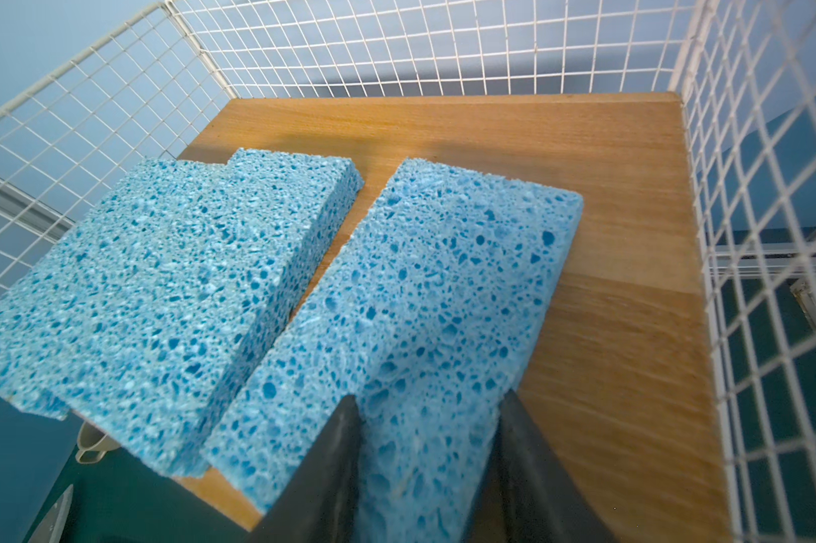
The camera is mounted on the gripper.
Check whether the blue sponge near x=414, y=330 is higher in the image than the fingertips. yes
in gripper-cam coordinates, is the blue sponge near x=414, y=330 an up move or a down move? up
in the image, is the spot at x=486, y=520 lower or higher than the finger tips lower
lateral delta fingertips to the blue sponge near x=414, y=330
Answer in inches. 0.1 inches to the left
